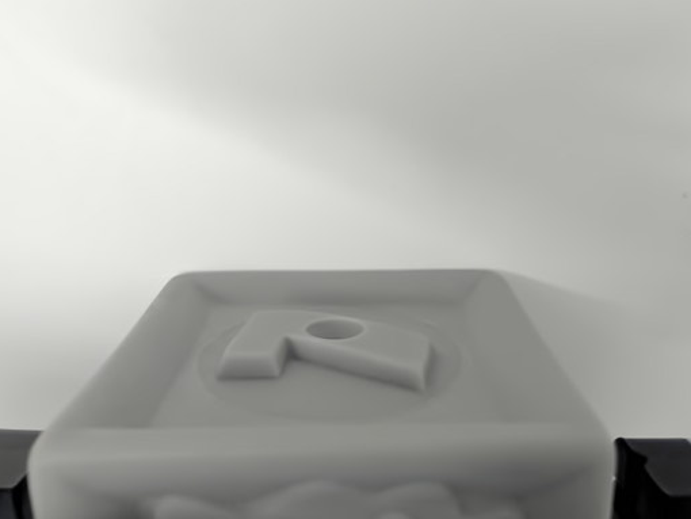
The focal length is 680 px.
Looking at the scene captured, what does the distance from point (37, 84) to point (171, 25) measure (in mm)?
23

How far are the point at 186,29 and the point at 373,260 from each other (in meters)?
0.05

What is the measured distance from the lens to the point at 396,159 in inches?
4.34

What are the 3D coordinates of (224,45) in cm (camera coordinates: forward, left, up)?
(10.7, 1.9, 3.3)

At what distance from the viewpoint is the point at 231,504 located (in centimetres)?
6.9

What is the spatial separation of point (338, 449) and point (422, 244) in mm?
52

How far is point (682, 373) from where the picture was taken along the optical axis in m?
0.12

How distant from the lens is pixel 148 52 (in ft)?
0.35

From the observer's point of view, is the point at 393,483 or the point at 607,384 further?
the point at 607,384

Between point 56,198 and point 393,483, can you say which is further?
point 56,198

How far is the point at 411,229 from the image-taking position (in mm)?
113

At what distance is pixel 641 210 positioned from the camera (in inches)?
4.37

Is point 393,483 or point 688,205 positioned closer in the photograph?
point 393,483

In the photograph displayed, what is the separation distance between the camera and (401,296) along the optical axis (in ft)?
0.38

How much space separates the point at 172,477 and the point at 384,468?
2.1 cm

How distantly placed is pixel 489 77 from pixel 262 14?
0.118 feet

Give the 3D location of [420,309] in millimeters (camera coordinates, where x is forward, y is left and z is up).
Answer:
(112, -12, -8)

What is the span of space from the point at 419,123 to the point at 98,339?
0.216 ft

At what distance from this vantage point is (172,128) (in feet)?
0.36

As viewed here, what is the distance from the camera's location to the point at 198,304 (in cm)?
11.0

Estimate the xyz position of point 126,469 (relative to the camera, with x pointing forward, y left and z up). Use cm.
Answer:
(6.7, 2.1, -2.0)
